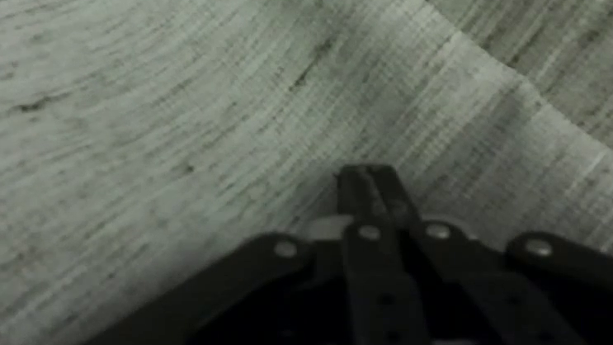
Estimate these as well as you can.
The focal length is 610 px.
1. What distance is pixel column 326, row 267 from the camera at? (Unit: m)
It's 0.126 metres away.
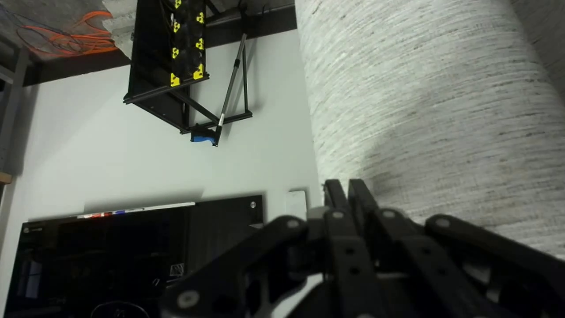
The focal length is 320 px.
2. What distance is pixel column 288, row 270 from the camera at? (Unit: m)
It's 0.123 metres away.
